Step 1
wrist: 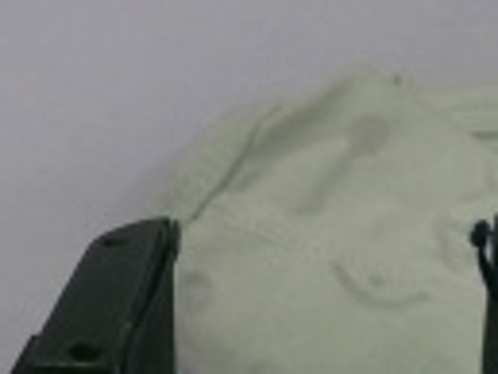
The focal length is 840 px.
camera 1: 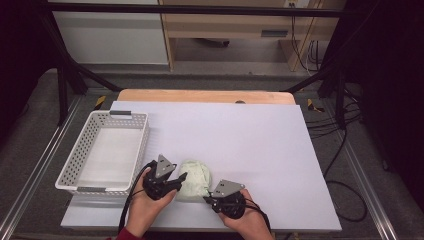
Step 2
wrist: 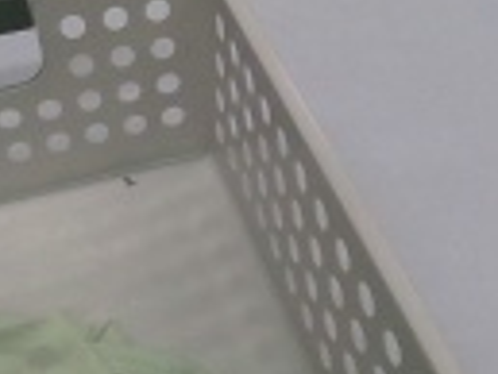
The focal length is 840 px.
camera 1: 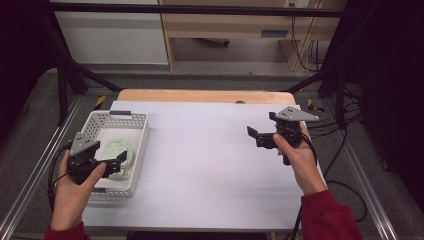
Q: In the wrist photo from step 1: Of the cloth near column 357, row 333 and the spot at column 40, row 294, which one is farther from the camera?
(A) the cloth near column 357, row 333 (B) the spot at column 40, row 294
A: (B) the spot at column 40, row 294
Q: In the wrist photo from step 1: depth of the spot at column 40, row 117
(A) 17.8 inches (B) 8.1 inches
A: (B) 8.1 inches
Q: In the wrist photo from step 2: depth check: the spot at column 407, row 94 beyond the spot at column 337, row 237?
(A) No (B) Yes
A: (B) Yes
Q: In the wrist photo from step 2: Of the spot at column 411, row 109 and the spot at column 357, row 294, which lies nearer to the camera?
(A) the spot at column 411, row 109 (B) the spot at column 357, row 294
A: (B) the spot at column 357, row 294
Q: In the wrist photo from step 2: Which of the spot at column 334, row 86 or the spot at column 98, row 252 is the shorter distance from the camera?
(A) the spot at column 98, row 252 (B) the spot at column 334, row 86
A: (A) the spot at column 98, row 252
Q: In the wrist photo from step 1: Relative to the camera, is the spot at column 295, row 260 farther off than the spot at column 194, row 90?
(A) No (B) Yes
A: (A) No
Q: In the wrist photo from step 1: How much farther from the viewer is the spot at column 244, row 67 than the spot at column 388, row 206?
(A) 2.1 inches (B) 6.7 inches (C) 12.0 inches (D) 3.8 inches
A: (A) 2.1 inches
